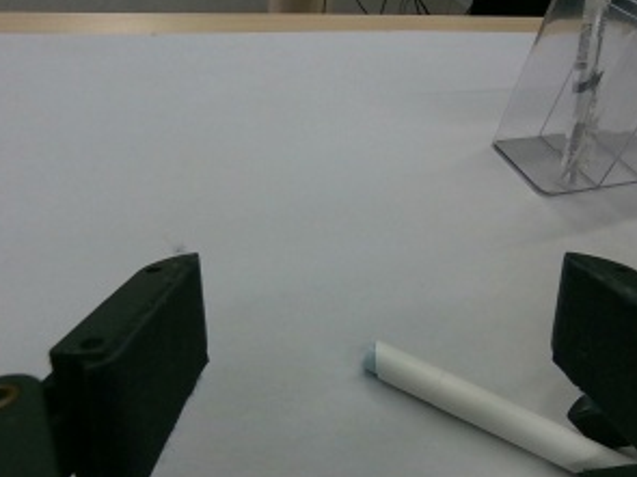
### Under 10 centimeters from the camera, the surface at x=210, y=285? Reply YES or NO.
NO

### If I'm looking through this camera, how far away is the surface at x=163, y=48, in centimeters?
34.9 centimeters

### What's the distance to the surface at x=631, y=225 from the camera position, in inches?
10.3 inches

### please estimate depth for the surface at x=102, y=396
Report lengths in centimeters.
6.4 centimeters

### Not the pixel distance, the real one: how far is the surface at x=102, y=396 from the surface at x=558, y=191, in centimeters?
27.2 centimeters

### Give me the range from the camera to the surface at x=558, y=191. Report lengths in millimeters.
269 millimeters

